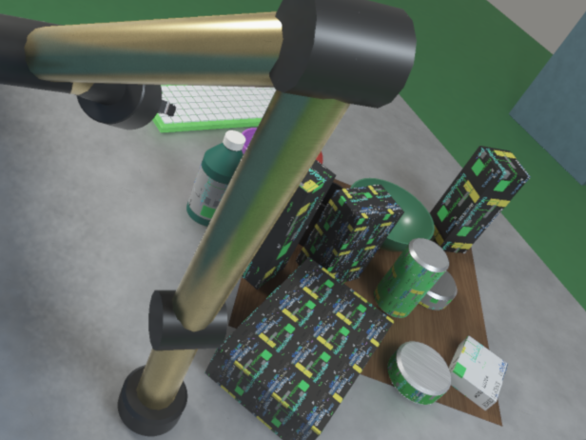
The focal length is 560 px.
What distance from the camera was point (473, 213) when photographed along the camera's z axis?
101.2cm

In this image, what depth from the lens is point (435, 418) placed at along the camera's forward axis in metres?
0.789

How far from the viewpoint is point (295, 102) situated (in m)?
0.320

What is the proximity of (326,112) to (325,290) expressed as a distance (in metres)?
0.505

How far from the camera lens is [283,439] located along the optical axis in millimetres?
675

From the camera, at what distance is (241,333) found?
689 millimetres

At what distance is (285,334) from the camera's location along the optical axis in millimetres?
715

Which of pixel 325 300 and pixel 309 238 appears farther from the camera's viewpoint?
pixel 309 238

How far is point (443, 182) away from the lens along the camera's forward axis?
126.6cm

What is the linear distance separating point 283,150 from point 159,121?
2.366 feet

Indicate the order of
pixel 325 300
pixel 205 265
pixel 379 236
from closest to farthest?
pixel 205 265, pixel 325 300, pixel 379 236

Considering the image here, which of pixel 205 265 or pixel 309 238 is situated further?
pixel 309 238

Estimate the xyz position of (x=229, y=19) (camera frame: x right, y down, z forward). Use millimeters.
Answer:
(-38, -120, 336)

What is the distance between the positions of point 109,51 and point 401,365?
58.2 centimetres

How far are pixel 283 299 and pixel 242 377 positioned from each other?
0.429ft

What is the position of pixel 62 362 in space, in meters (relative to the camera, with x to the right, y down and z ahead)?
(-0.266, 0.164, 0.639)

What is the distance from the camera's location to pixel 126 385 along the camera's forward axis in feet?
2.010

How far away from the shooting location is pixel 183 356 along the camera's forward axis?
0.540 metres

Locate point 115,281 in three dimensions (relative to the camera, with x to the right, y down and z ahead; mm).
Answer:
(-238, 82, 746)

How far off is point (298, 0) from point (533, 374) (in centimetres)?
82.5

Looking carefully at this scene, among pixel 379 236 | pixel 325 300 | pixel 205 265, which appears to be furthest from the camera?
pixel 379 236

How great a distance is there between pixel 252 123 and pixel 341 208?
15.72 inches
